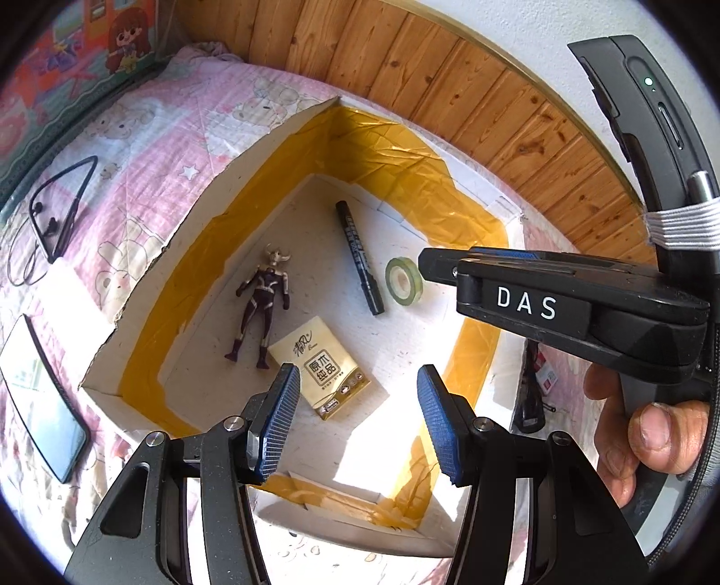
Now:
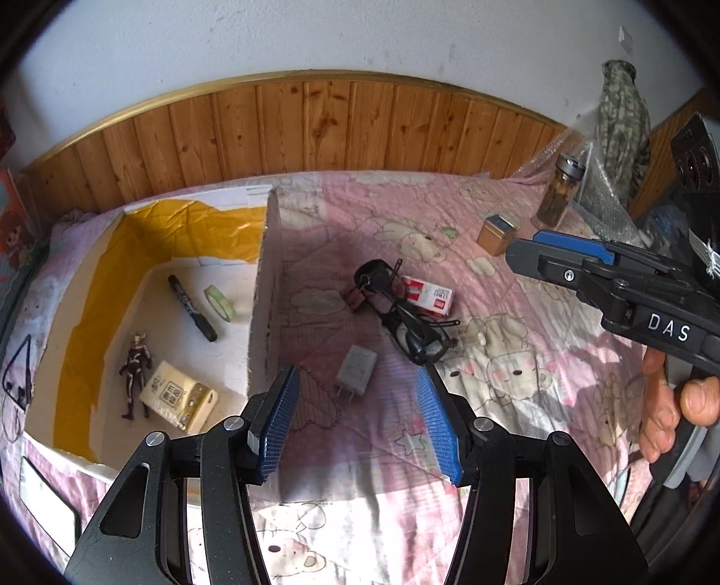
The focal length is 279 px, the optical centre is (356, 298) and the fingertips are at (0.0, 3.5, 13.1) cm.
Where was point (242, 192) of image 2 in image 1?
[493, 193]
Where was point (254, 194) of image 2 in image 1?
[501, 204]
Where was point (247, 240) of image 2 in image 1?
[450, 227]
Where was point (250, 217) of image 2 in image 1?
[475, 215]
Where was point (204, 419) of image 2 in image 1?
[347, 411]
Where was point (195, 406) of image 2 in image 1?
[347, 393]
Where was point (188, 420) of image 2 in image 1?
[333, 408]
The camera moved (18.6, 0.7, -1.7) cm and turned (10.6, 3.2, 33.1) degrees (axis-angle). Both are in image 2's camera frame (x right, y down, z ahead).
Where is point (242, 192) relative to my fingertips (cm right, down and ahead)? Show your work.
In image 1: (493, 193)
Lens distortion: too large to triangulate
Depth by eye: about 28.1 cm
Right of the camera: about -12.8 cm
Down from the camera: about -12.0 cm
Offset = (right, down, depth) - fingertips = (-12.8, -12.0, 28.1) - (0.0, 3.5, 13.1) = (-12.8, -15.5, 15.0) cm
Between the fingers? no
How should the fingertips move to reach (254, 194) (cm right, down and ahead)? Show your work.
In image 1: (501, 204)
Lens distortion: too large to triangulate
Depth by eye: about 28.5 cm
Right of the camera: about -11.6 cm
Down from the camera: about -11.7 cm
Offset = (right, down, depth) - fingertips = (-11.6, -11.7, 28.5) - (0.0, 3.5, 13.1) = (-11.6, -15.2, 15.4) cm
Between the fingers? no
